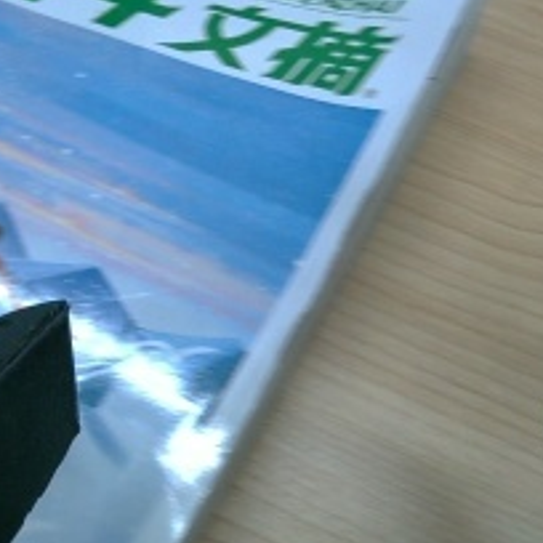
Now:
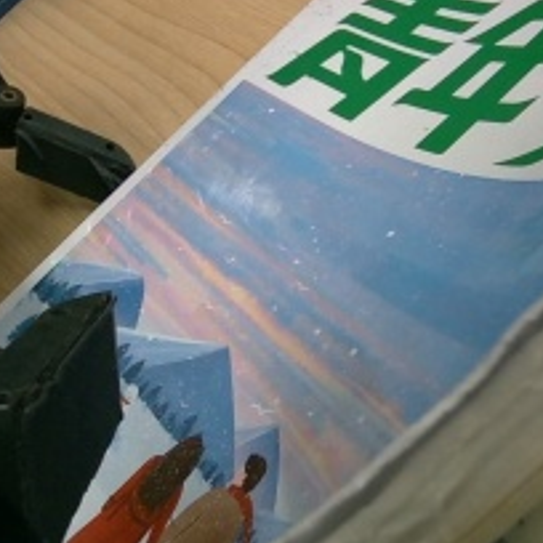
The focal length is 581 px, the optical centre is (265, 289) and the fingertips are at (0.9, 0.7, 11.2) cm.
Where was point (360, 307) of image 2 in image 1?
[64, 122]
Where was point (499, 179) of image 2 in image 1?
[164, 54]
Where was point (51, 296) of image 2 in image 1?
out of view
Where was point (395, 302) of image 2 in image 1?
[96, 120]
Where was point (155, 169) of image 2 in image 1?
out of view
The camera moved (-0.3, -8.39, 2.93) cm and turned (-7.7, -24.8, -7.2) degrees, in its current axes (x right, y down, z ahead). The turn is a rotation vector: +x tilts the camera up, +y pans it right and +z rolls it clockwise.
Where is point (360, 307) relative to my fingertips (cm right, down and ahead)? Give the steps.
In image 1: (64, 122)
Lens distortion: small
Corrected for the turn = (64, 122) rotated by (7.7, 24.8, 7.2) degrees = (347, 34)
Disparity in y = 34 − 307 = -273 px
Pixels from centre = 34 − 289 = -255 px
Depth = (focal length × move down − pixels from centre × move ahead) ÷ disparity = (581 × (-8.39) − (-255) × 2.93) ÷ (-273) = (-4874.59 − (-747.15)) ÷ (-273) = -4127.44 ÷ (-273) = 15.1 cm
Right of the camera = (x − centre x) × depth ÷ focal length = (360 − 265) × 15.1 ÷ 581 = 2.5 cm
Down from the camera = (y − centre y) × depth ÷ focal length = (307 − 289) × 15.1 ÷ 581 = 0.5 cm
Offset = (right, down, depth) − fingertips = (2.5, 0.5, 15.1) − (0.9, 0.7, 11.2) = (1.6, -0.2, 3.9) cm
Between the fingers? no
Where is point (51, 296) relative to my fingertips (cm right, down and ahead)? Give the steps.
In image 1: out of view, so can't triangulate
Depth ≈ 18.0 cm
Right of the camera = (x − centre x) × depth ÷ focal length = (51 − 265) × 18.0 ÷ 581 = -6.6 cm
Down from the camera = (y − centre y) × depth ÷ focal length = (296 − 289) × 18.0 ÷ 581 = 0.2 cm
Offset = (right, down, depth) − fingertips = (-6.6, 0.2, 18.0) − (0.9, 0.7, 11.2) = (-7.5, -0.5, 6.8) cm
Between the fingers? no
